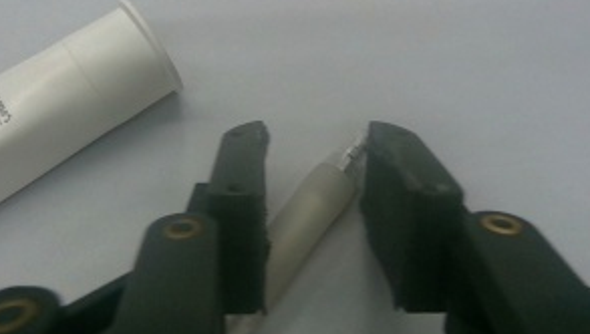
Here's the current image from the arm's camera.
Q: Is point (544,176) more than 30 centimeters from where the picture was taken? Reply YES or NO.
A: NO
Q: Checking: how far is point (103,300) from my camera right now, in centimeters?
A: 6.6
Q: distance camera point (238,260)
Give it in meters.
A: 0.073
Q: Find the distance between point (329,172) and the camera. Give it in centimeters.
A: 10.4
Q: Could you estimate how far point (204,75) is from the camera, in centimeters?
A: 12.5
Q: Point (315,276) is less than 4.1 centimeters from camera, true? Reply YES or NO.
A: NO
